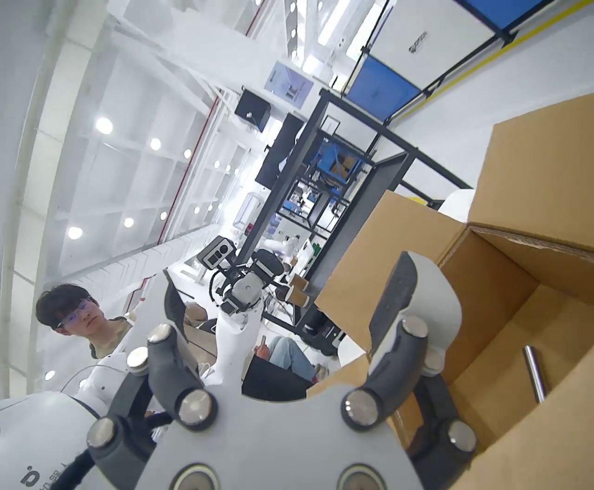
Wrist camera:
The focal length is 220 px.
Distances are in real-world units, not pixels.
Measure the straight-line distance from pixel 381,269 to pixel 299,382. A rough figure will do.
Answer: 100 cm
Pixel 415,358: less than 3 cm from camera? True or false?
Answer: False
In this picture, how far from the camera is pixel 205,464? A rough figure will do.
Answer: 5 cm
